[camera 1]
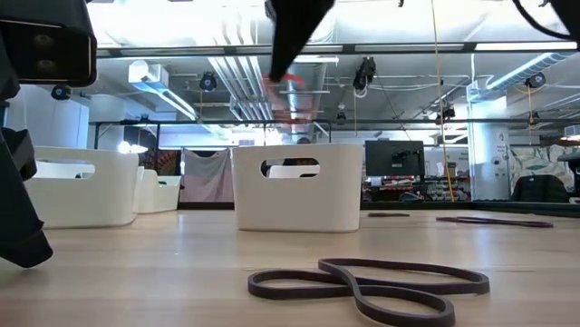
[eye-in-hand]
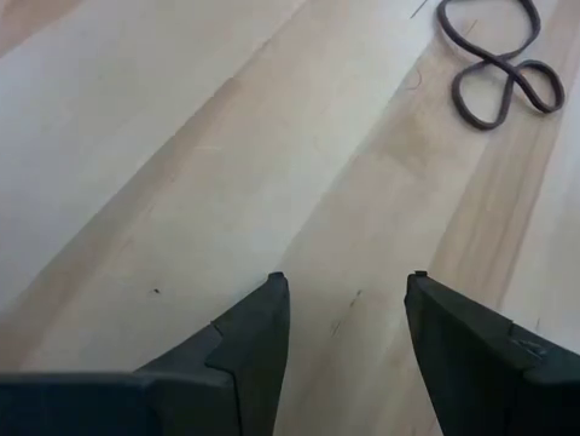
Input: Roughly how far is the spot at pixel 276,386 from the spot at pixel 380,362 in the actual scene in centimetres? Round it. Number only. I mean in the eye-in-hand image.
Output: 5
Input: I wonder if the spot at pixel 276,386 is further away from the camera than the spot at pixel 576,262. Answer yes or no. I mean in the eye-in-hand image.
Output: No.
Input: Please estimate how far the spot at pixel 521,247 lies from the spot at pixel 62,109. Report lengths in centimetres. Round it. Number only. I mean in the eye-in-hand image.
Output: 16
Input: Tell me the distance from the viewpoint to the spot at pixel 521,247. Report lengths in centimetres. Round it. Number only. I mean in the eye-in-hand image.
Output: 15
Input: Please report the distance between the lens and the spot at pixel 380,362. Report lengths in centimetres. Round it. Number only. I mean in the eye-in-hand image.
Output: 12
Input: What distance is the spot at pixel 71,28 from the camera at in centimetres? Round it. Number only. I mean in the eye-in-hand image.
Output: 11
